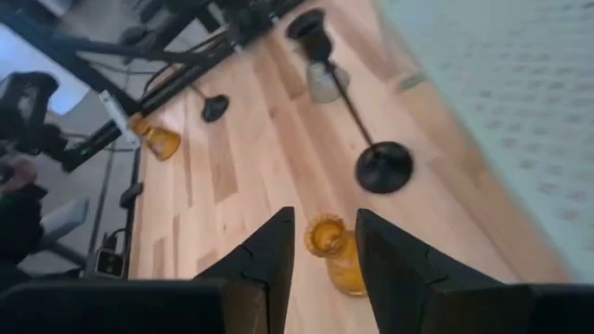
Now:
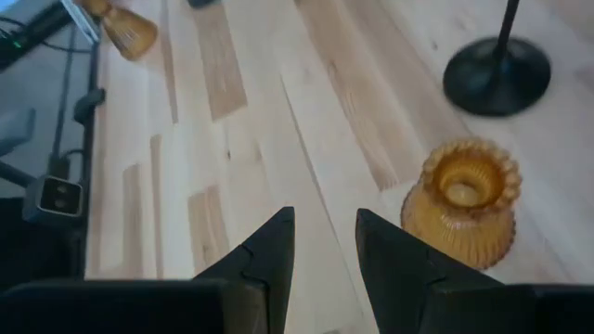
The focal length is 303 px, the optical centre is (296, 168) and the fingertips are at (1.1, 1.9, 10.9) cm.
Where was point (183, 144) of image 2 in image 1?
[195, 221]
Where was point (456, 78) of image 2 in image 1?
[360, 170]
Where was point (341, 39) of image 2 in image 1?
[297, 142]
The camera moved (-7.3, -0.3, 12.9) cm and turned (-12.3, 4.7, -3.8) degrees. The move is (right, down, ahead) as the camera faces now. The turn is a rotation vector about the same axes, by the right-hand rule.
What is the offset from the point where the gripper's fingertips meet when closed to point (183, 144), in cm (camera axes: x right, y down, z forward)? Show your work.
Match in image 1: (195, 221)
Lens distortion: small
Corrected for the turn = (195, 221) rotated by (12.3, -4.7, 3.8) degrees = (167, 148)
Disparity in x = 167 - 183 = -16 px
Pixels from centre = 167 - 296 = -129 px
Depth = (focal length × move right - pixels from centre × move ahead) / disparity = (303 × (-7.3) - (-129) × 12.9) / (-16) = (-2211.9 - (-1664.1)) / (-16) = -547.8 / (-16) = 34.2 cm
Right of the camera ≈ -12.9 cm
Down from the camera ≈ -2.7 cm
Offset = (right, down, depth) - fingertips = (-12.9, -2.7, 34.2) - (1.1, 1.9, 10.9) = (-14.0, -4.6, 23.3) cm
Between the fingers? no
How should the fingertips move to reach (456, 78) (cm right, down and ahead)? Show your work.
Match in image 1: (360, 170)
Lens distortion: small
Corrected for the turn = (360, 170) rotated by (12.3, -4.7, 3.8) degrees = (337, 108)
Disparity in x = 337 - 456 = -119 px
Pixels from centre = 337 - 296 = 41 px
Depth = (focal length × move right - pixels from centre × move ahead) / disparity = (303 × (-7.3) - 41 × 12.9) / (-119) = (-2211.9 - 528.9) / (-119) = -2740.8 / (-119) = 23.0 cm
Right of the camera = (x - centre x) × depth / focal length = (456 - 296) × 23.0 / 303 = 12.1 cm
Down from the camera = (y - centre y) × depth / focal length = (78 - 168) × 23.0 / 303 = -6.8 cm
Offset = (right, down, depth) - fingertips = (12.1, -6.8, 23.0) - (1.1, 1.9, 10.9) = (11.0, -8.7, 12.1) cm
Between the fingers? no
